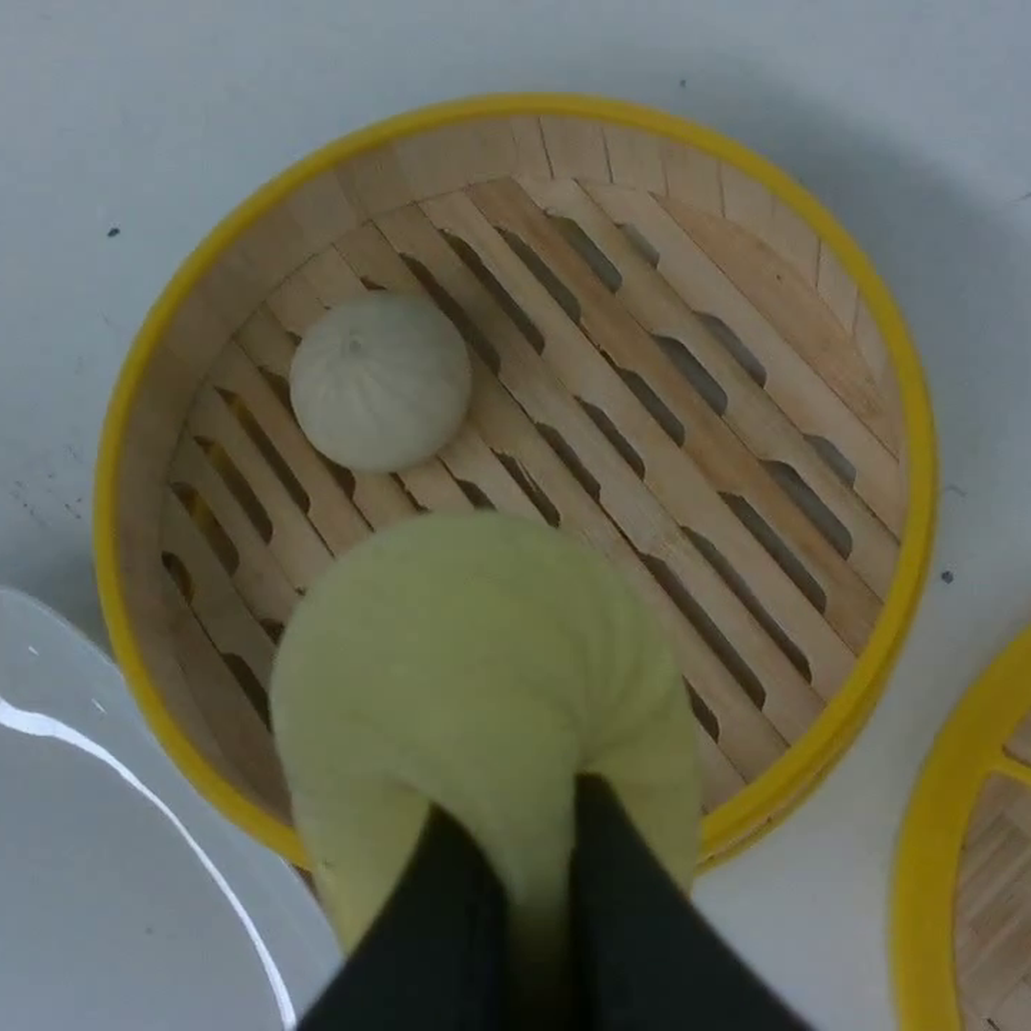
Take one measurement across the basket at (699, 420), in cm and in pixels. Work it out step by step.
True size ≈ 22.1 cm
Edge pixels: (96, 484), (932, 475)
Size in pixels = √((932 − 96)² + (484 − 475)²) = 836 px
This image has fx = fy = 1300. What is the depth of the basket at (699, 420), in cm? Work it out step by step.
Distance = focal length × true size / size in pixels = 1300 × 22.1 / 836 = 34.4 cm
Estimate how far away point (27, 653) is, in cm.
40.6
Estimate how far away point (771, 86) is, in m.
0.429
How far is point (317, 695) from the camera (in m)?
0.118
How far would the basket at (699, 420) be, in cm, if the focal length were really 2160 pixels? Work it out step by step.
Distance = focal length × true size / size in pixels = 2160 × 22.1 / 836 = 57.1 cm
